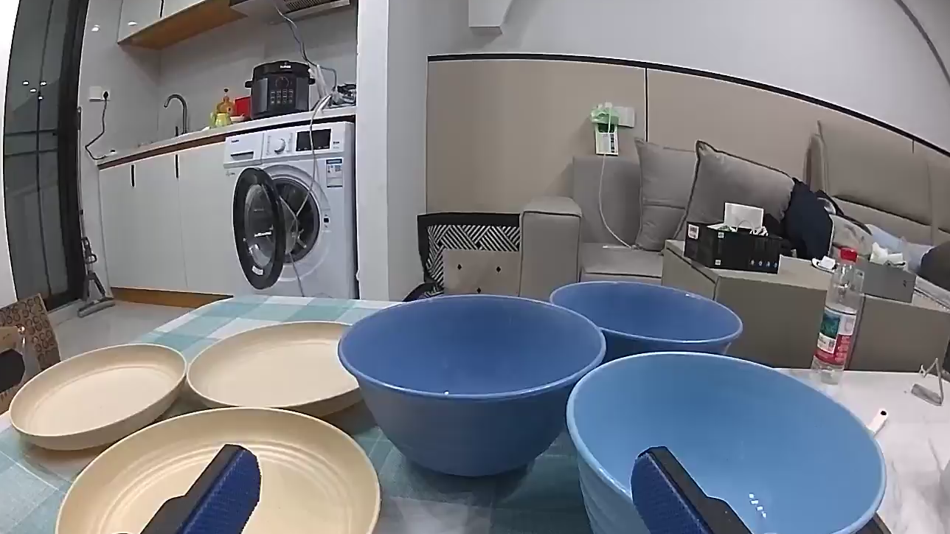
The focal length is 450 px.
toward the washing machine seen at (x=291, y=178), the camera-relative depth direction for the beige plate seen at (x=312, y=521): farther
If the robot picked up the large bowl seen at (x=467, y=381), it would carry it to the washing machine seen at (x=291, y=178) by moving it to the left in the frame.
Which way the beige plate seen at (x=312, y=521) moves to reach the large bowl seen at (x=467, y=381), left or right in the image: right.
